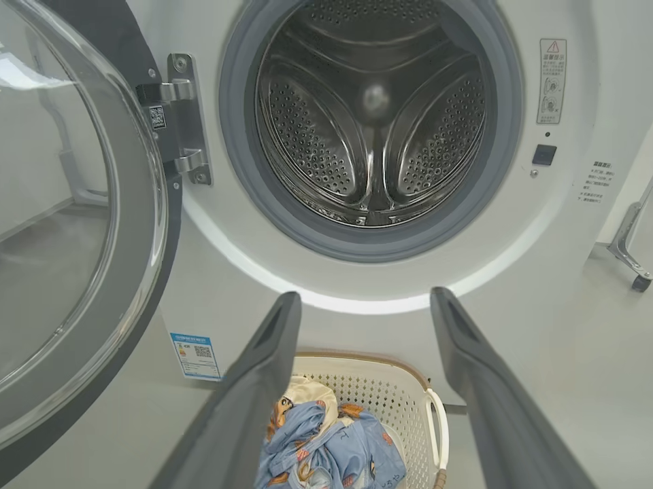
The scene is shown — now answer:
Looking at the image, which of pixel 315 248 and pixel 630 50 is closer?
pixel 630 50

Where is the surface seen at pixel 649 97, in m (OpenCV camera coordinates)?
(0.325, -0.150, 0.302)

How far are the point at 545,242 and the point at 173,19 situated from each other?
48.0cm

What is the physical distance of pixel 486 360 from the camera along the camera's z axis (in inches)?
2.92

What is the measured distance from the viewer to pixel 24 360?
24.0 cm

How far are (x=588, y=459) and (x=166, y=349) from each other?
80.7 cm

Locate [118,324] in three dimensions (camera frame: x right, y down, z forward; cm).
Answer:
(-15.2, 6.0, 25.6)

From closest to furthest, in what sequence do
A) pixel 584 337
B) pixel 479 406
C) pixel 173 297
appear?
pixel 479 406 < pixel 173 297 < pixel 584 337

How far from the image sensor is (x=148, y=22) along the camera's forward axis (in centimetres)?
34.7

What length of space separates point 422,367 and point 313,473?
222 millimetres

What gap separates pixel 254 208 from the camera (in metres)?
0.452

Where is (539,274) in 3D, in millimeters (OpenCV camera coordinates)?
(280, 39, 413)

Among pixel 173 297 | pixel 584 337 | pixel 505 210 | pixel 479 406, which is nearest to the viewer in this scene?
pixel 479 406

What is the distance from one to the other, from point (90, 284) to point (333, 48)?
1.049 feet

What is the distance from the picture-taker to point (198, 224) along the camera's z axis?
1.501ft

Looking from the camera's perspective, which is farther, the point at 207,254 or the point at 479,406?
the point at 207,254

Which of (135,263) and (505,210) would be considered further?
(505,210)

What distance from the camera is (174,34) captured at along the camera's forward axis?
0.358 meters

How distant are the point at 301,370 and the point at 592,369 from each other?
647 mm

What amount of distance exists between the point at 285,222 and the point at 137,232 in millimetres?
198

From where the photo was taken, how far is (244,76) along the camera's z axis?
0.377 metres

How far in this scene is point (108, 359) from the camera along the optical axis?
0.240m

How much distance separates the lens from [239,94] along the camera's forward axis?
38.6cm
